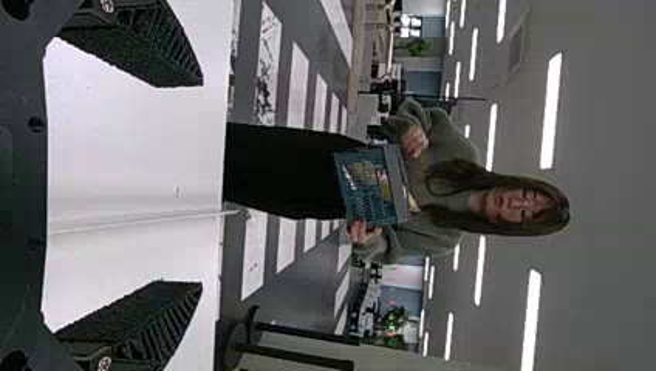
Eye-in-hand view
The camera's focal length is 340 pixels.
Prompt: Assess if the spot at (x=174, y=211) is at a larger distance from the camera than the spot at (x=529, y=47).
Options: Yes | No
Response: No

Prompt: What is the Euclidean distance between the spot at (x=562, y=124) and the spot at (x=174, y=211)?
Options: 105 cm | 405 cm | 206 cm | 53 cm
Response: 405 cm

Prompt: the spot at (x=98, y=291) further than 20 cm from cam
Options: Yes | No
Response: Yes

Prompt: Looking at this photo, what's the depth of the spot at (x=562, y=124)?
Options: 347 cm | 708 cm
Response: 347 cm

